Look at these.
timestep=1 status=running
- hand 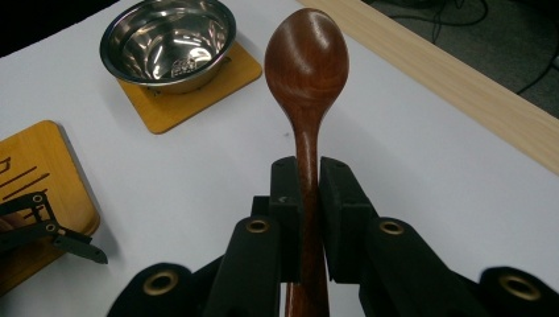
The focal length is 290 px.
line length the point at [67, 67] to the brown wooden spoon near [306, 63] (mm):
361
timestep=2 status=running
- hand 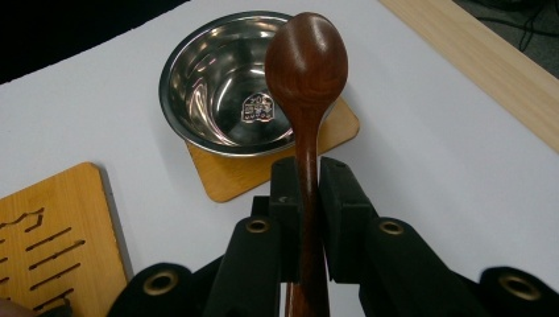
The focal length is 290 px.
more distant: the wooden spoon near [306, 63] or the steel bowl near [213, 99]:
steel bowl
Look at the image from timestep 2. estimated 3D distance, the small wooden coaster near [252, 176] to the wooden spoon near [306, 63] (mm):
130
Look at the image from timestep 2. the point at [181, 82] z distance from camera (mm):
230
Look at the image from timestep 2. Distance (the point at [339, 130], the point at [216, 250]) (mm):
138
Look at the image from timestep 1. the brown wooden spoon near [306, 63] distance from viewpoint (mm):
111
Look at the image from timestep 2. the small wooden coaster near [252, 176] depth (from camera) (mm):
232
